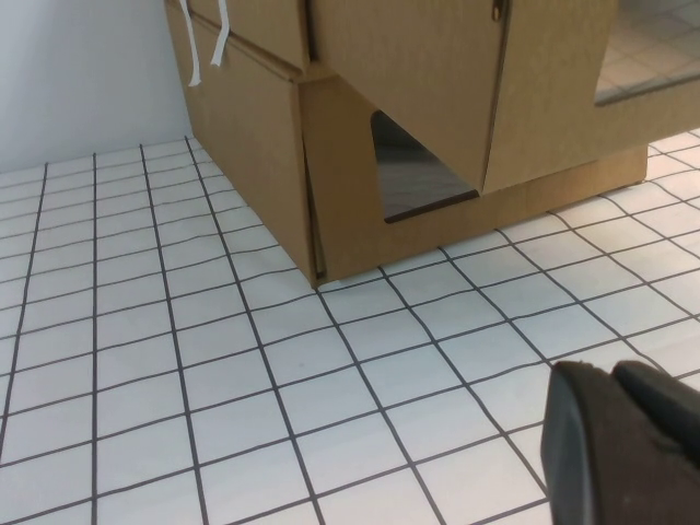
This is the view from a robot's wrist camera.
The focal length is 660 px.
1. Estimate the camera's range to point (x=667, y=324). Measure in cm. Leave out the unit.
37.8
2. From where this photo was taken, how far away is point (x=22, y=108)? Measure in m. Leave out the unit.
0.666
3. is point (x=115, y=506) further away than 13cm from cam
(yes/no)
Yes.
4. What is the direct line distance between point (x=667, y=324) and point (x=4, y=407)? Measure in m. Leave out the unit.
0.378
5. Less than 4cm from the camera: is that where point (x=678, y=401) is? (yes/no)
No.
